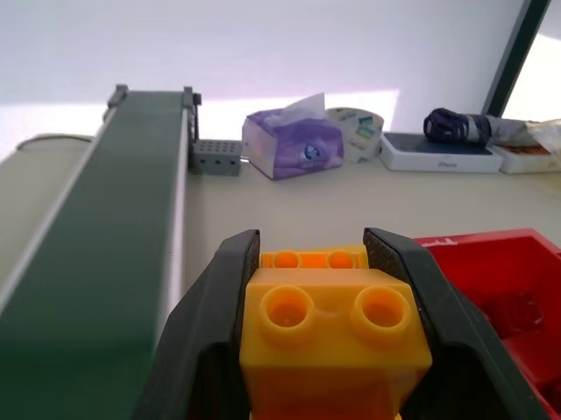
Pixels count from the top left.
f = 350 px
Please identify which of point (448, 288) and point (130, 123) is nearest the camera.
point (448, 288)
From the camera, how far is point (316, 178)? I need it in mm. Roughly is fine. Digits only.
479
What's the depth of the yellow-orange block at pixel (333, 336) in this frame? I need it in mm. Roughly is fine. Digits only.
62
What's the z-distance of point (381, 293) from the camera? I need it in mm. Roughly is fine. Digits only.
66
